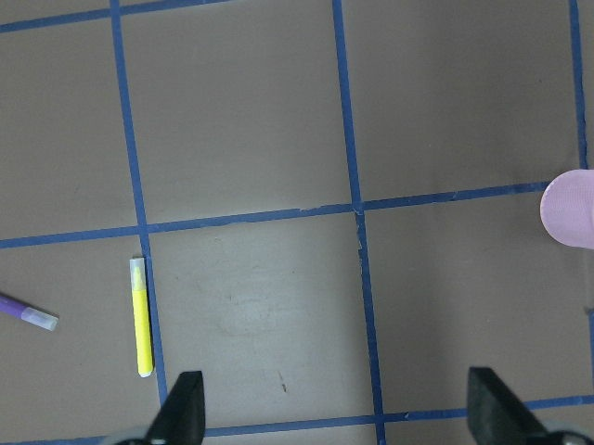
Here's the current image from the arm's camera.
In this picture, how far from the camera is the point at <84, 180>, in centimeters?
48.3 cm
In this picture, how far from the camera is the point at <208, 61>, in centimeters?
46.9 cm
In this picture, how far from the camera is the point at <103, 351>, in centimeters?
49.4 cm
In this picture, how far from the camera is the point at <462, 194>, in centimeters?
46.4 cm
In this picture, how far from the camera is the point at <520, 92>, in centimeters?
45.4 cm
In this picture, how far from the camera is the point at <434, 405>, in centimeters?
48.0 cm
